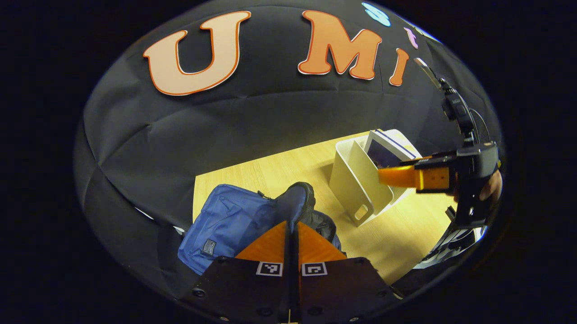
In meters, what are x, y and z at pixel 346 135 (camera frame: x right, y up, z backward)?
(0.325, 0.192, -0.731)

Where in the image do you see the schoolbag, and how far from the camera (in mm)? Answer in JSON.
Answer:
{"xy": [229, 222], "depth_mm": 323}

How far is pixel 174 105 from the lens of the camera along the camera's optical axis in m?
0.30

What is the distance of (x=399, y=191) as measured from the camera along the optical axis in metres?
0.34

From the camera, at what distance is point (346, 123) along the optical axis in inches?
25.54

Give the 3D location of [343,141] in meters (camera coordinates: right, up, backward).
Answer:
(0.173, 0.085, -0.412)

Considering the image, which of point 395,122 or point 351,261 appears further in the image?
point 395,122

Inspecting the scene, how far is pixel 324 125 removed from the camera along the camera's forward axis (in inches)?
24.10

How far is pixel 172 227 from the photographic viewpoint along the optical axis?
496 mm

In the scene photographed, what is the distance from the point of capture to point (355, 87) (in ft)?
1.52

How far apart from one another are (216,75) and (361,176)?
57.0cm

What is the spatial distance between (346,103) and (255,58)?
0.43 m

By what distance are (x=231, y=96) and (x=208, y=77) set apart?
107mm

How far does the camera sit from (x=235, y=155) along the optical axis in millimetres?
580

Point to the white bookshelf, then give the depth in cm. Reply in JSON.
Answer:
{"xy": [355, 187], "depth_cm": 35.2}

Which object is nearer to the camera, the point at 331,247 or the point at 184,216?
the point at 331,247

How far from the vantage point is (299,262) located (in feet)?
0.24

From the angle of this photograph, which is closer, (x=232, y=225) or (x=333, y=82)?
(x=232, y=225)

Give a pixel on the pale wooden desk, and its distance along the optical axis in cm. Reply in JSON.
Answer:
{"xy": [279, 173], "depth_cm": 58.1}

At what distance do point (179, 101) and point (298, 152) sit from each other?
1.776ft
